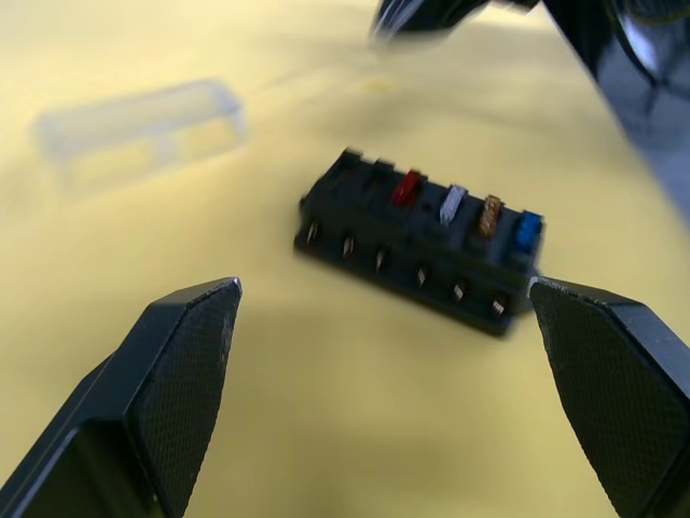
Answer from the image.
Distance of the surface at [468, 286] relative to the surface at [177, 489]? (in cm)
12 cm.
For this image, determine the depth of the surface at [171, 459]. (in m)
0.07 m.
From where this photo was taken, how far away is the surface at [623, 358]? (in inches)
3 in.
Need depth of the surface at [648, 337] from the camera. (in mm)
66 mm.
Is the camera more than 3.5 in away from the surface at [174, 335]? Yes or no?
No.
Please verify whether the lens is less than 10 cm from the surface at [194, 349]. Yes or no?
Yes.
